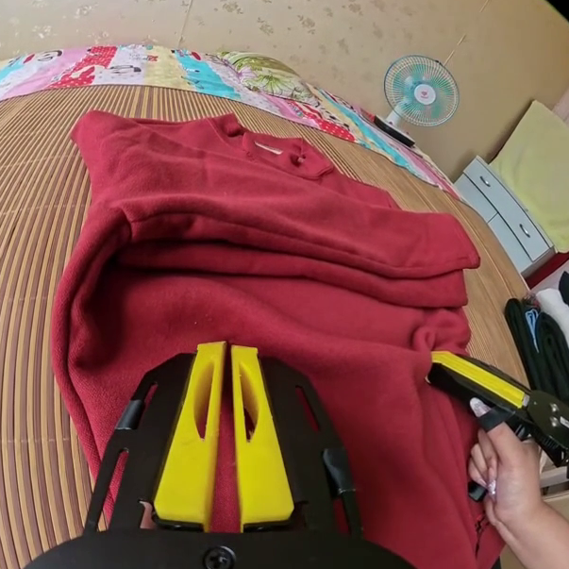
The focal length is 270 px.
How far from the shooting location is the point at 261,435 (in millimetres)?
73

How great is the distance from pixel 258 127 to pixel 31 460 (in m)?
0.609

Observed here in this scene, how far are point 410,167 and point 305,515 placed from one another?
3.812ft

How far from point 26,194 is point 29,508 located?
277 mm

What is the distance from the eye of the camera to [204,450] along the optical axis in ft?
0.212

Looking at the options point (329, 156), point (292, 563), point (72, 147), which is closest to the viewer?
point (292, 563)

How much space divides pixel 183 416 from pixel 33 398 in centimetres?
11.5

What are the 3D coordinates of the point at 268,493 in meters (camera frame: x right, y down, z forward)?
(-0.002, 0.054, 0.055)

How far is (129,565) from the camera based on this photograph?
1.00 inches

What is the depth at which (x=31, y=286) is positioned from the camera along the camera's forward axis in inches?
5.37

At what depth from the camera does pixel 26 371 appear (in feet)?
0.341

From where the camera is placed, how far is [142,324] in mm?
145

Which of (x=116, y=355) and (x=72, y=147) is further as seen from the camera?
(x=72, y=147)

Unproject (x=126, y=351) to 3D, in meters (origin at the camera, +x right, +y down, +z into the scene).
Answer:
(-0.091, 0.036, 0.132)

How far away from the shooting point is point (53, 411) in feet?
0.328

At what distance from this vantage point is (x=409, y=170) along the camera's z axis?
905mm

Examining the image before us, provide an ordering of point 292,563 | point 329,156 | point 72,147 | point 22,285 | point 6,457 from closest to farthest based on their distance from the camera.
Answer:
point 292,563, point 6,457, point 22,285, point 72,147, point 329,156

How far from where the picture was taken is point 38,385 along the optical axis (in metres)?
0.104

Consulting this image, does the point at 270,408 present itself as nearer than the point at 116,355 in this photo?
Yes

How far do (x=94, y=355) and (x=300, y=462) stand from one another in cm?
12.1

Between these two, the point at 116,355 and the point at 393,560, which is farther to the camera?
the point at 116,355

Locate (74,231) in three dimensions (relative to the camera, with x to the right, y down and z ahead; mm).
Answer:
(-171, -56, 181)

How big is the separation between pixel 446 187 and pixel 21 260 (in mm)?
1434
